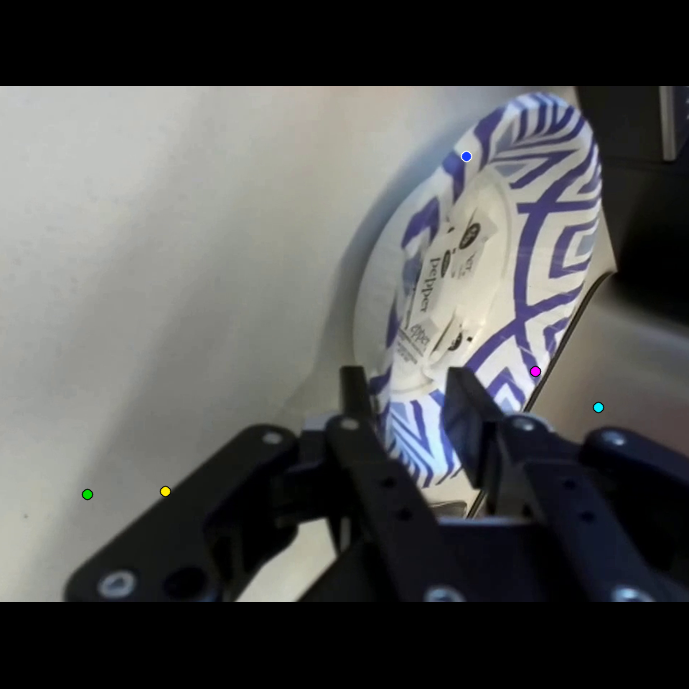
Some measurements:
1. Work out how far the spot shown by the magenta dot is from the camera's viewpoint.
about 25.9 cm
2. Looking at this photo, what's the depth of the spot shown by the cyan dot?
about 34.7 cm
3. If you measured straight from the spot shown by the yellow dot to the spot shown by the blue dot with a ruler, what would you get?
about 13.4 cm
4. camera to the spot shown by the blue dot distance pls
about 15.7 cm
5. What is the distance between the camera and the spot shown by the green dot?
about 13.7 cm
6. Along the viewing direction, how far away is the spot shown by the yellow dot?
about 15.7 cm
